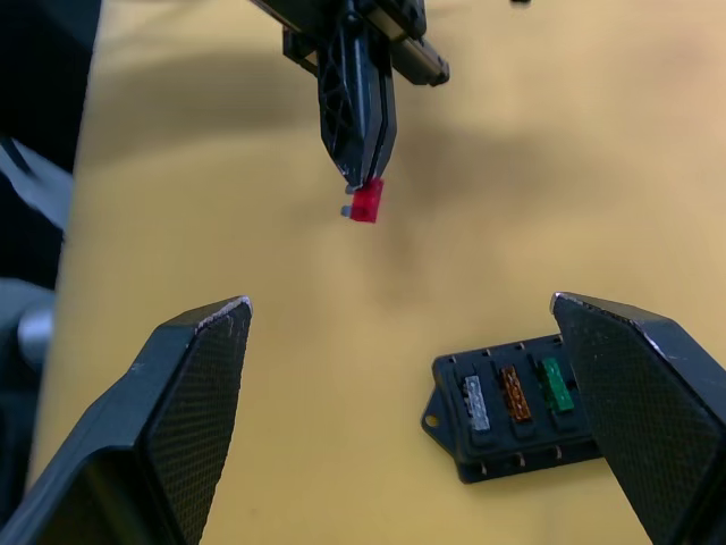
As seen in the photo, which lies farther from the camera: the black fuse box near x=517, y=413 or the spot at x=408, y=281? The spot at x=408, y=281
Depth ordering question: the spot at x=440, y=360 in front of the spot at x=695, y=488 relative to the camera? No
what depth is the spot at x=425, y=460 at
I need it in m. Around 0.181 m
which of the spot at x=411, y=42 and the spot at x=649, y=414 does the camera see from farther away The spot at x=411, y=42
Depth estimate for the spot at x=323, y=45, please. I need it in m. Around 0.196 m
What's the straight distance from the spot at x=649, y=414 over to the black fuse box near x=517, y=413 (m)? Around 0.097 m
